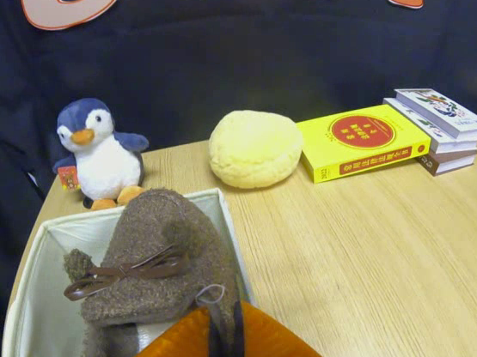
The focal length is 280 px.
<question>If this photo were flipped horizontally, which side of the plush penguin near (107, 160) would the yellow book appear on, right or left?</question>
<answer>left</answer>
<question>Suppose the yellow book is moved to where the plush penguin now sits. Which way does it go in the image, right or left?</question>
<answer>left</answer>
<question>To put the box near (42, 330) dead centre, is aiming the camera a bit more to the left the correct fix?</question>
<answer>yes</answer>
<question>Reading the photo left to right like a line of English text, do you come to the box near (42, 330) before or after the photo's centre?</question>
<answer>before</answer>
